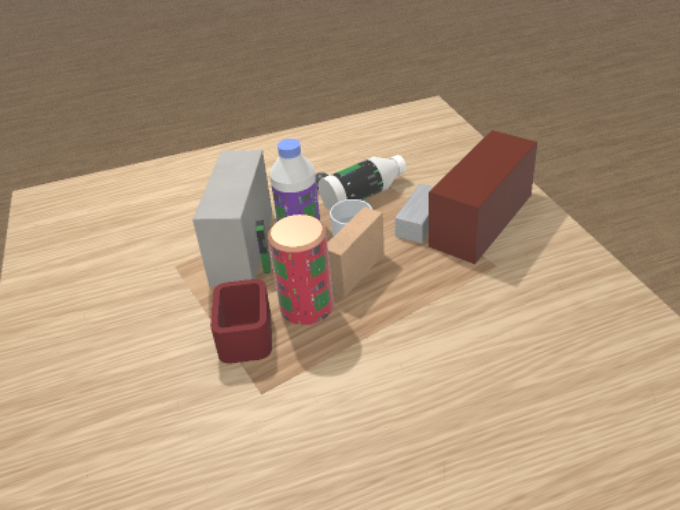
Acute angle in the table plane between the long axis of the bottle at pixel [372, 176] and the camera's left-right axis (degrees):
34°
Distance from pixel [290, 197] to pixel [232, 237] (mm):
110 mm
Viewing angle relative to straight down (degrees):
50°
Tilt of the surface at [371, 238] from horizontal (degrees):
90°
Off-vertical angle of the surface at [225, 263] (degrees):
0°
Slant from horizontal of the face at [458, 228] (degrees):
90°
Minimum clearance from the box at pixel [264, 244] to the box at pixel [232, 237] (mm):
5 mm
